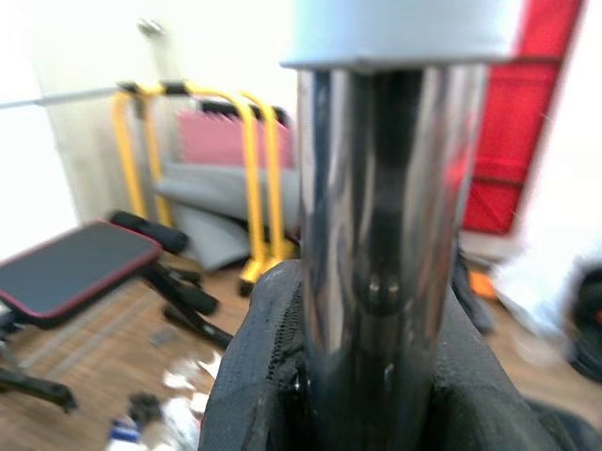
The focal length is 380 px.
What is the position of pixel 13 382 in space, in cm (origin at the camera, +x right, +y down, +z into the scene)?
(-71.5, 39.7, 92.4)

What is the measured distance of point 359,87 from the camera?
1.85 inches

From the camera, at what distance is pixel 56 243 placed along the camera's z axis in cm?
85.9

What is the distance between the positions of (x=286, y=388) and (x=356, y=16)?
0.053 meters

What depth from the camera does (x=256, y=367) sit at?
6.0 cm

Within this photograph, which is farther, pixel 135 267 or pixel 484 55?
pixel 135 267

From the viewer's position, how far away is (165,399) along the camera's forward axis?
92.9 cm

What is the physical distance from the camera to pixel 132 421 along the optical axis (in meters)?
0.880

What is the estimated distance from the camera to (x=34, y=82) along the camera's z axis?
3.524 feet

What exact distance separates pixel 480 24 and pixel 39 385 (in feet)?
3.822

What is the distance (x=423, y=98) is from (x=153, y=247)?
886 mm

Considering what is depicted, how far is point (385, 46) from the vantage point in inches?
1.75

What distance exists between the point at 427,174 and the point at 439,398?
36 mm

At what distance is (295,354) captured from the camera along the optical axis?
0.201 ft

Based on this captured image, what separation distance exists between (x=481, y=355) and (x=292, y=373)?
0.033 metres

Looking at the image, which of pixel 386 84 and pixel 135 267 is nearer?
pixel 386 84

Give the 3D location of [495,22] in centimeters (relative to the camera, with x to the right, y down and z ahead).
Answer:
(2.2, -2.3, 4.3)

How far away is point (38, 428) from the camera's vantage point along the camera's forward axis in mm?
882

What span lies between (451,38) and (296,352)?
0.050m

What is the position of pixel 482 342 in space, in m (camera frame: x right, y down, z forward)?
(0.033, 0.022, 0.069)
